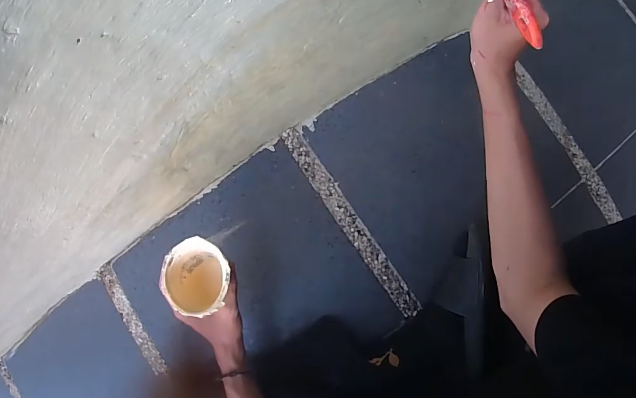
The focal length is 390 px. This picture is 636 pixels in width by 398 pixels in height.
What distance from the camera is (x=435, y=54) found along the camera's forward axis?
655mm

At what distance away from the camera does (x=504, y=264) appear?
369mm

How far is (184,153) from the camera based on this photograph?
1.658ft

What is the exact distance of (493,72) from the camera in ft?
1.08

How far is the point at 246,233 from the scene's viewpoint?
62.8cm

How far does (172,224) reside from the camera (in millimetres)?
639

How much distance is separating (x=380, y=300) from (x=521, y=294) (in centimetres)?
28.4

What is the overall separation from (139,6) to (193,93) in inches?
6.19

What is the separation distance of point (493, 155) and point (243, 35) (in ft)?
0.94

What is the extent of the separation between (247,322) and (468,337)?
35.3cm

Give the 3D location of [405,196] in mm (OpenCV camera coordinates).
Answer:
(145, -4, 627)

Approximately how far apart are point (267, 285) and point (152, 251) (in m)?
0.22

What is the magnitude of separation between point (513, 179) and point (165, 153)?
1.356ft

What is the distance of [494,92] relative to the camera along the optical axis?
1.117ft

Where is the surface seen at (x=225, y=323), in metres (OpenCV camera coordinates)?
(-0.117, 0.151, 0.448)

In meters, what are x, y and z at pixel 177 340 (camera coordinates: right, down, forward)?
(-0.254, 0.246, 0.616)

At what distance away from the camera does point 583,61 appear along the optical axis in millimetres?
624

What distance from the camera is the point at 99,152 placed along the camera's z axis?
0.36 metres
